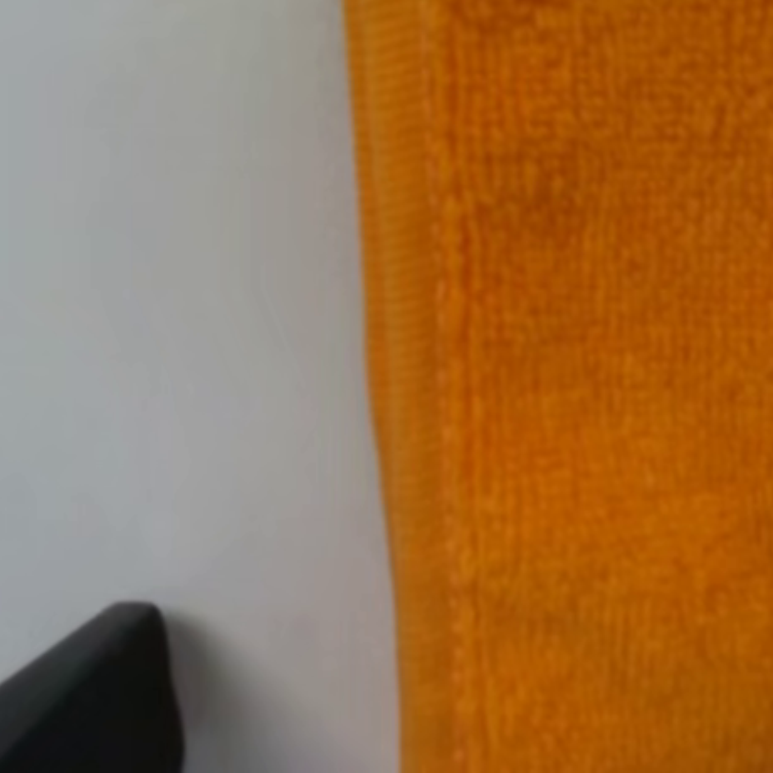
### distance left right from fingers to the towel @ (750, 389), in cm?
My estimate is 1.9 centimeters right.

